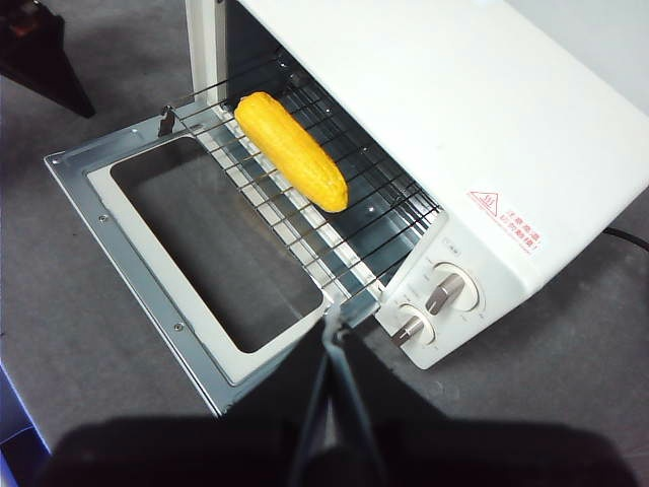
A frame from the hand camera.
For this image, determine the depth of the corn. Tell me briefly. Answer: From the viewpoint of this photo, the corn is 0.381 m away.
Is the corn small enough across to fit a 0.022 m opening? Answer: nope
The corn — real length? Tell me briefly. Answer: At its longest, the corn measures roughly 0.131 m.
